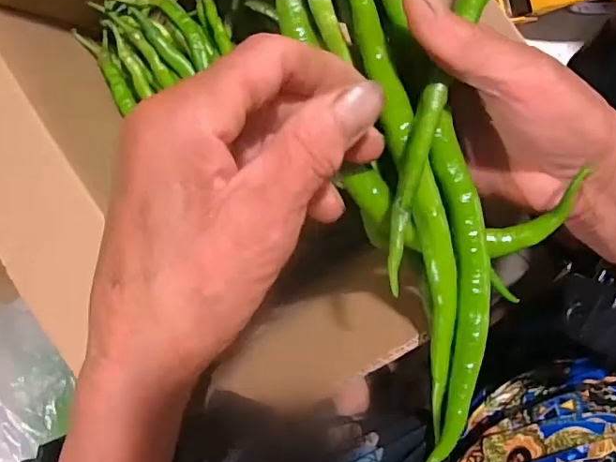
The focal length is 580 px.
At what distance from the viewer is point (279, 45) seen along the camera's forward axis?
185 millimetres

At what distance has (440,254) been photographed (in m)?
0.230

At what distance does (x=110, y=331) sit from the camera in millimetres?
166

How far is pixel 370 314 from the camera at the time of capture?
29.7cm

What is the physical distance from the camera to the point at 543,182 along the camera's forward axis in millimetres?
234

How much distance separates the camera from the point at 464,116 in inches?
9.69

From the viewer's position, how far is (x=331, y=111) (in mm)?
183

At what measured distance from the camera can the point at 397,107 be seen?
21.9 cm

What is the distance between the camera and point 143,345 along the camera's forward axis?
165 millimetres

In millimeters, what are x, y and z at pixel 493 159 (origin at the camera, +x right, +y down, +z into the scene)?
(81, -33, 243)
